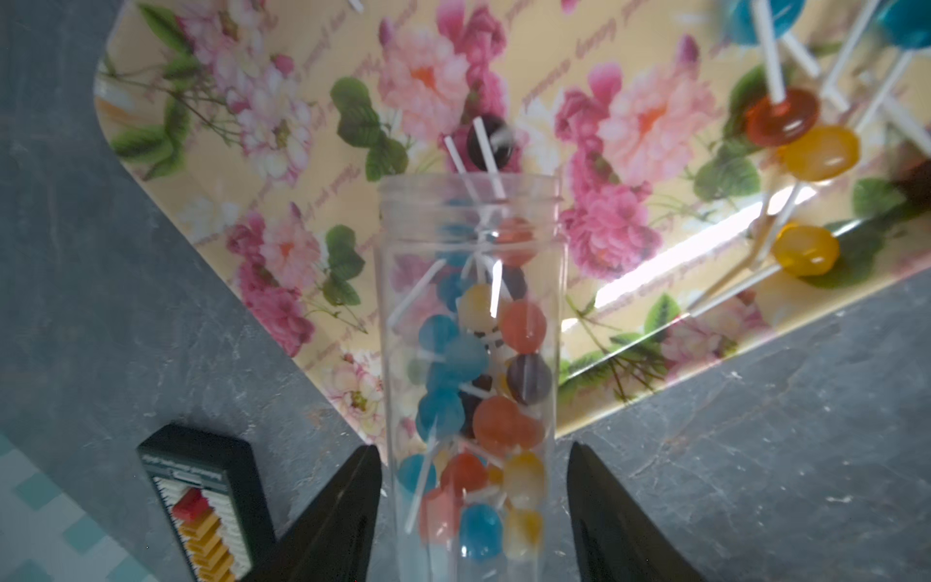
### Moving the gripper 4 cm ahead, are its fingertips left short of the floral tray @ (211, 165)?
(1) No (2) Yes
2

### Starting from the black abacus @ (200, 505), which way in the image do you go to reach the floral tray @ (211, 165): up or down?
(1) up (2) down
1

### If I jog the gripper right, will it be heading away from the floral tray @ (211, 165)?
(1) Yes (2) No
1

### Will the fingertips go beyond the black abacus @ (200, 505) if the gripper is pushed forward 3 cm?
(1) No (2) Yes
1

### which way from the black abacus @ (200, 505) is the gripper in the image, left or right?
(1) left (2) right
2

